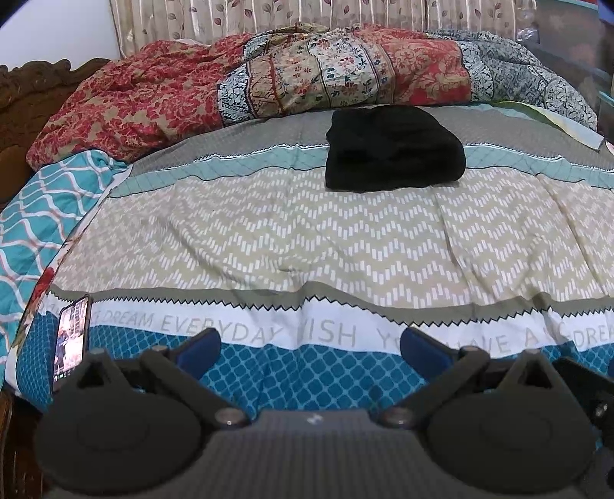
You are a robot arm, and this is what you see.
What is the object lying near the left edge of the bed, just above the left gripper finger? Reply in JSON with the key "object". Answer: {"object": "smartphone"}
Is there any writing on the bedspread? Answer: Yes, there are printed words along a white band of the bedspread.
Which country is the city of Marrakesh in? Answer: Marrakesh is in Morocco.
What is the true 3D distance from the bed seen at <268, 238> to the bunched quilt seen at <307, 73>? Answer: roughly 18.8 in
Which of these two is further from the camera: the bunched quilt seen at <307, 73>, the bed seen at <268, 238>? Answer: the bunched quilt
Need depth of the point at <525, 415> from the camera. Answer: roughly 1.9 in
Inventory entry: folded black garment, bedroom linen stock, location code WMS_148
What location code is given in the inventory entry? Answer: The location code is WMS_148.
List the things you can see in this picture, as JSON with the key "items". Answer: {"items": ["bed", "patterned bedspread", "bunched floral quilt", "folded black cloth", "smartphone", "turquoise patterned pillow", "carved wooden headboard", "curtain", "robot gripper"]}
